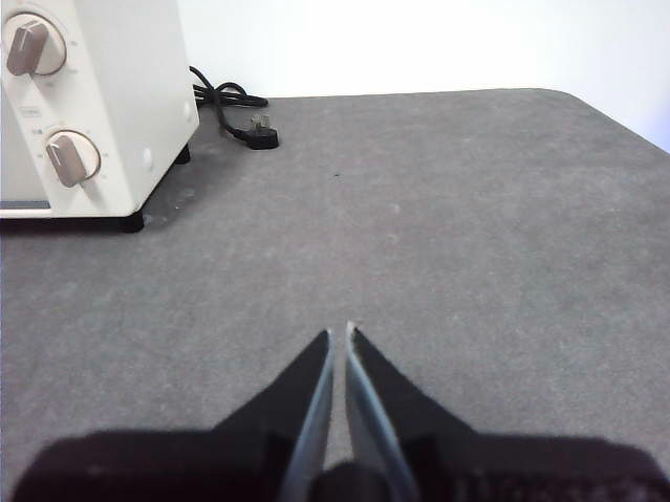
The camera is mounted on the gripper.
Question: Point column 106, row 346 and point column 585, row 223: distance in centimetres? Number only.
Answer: 38.6

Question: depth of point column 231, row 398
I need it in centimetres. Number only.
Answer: 26.2

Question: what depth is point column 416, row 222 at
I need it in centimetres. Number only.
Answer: 41.7

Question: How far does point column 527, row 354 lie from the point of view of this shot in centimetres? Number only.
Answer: 28.6

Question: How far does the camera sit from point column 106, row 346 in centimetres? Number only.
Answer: 29.6

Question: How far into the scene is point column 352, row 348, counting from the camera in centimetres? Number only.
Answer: 11.7

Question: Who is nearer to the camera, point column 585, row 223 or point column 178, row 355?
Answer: point column 178, row 355

